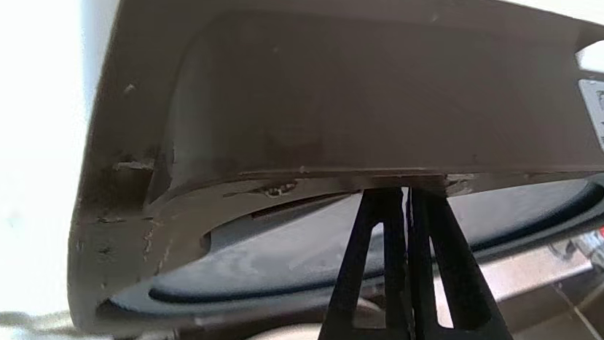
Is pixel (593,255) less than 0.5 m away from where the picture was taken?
No
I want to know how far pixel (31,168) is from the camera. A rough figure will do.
Approximately 0.34 m
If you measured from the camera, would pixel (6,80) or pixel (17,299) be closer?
Pixel (6,80)
